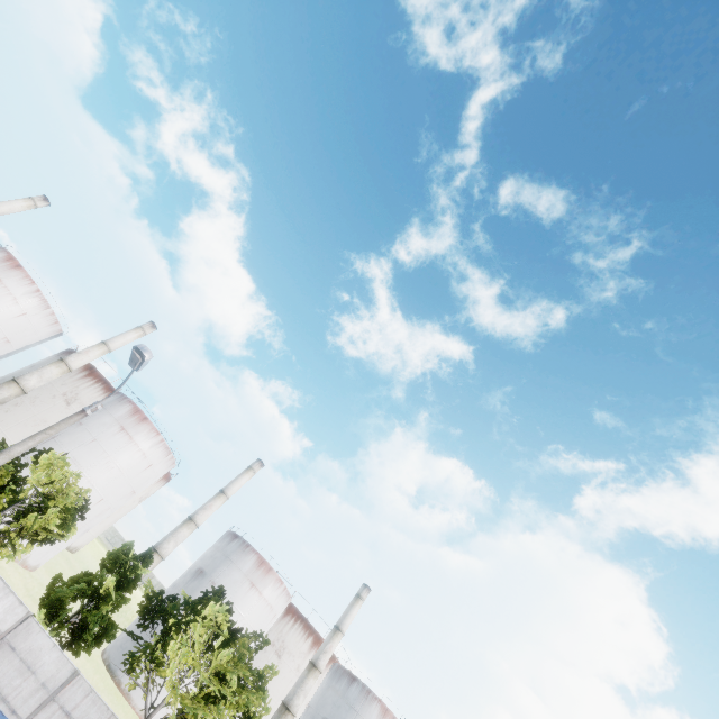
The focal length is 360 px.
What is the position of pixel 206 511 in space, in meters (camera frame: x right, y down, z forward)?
(-19.85, 19.70, 46.53)

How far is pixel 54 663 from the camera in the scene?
14.4m

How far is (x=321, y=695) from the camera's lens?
48.8 meters

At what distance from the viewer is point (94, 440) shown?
42.3 meters

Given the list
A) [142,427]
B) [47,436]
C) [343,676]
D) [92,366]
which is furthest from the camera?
[92,366]

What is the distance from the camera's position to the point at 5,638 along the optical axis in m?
14.1

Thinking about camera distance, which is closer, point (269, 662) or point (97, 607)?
point (97, 607)

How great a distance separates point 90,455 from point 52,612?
28.2 meters

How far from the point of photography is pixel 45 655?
567 inches

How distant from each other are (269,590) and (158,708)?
28.6 m

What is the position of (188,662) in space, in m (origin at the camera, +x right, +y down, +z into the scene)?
(-9.34, 16.50, 19.59)

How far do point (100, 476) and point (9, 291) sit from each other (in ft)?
84.6

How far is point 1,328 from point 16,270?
24.7 feet

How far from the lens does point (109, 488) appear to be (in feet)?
140

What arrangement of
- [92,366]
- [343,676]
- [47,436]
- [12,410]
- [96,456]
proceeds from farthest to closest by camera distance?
[92,366], [12,410], [343,676], [96,456], [47,436]

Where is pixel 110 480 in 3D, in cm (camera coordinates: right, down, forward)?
(-2940, 1427, 4247)

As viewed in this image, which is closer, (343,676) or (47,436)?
(47,436)

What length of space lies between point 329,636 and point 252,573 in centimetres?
1388

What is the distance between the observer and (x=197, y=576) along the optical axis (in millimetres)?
44469

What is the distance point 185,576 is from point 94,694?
1390 inches

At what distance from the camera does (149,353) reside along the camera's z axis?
9594mm

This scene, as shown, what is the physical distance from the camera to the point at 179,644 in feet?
63.6

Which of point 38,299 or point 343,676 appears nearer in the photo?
point 38,299
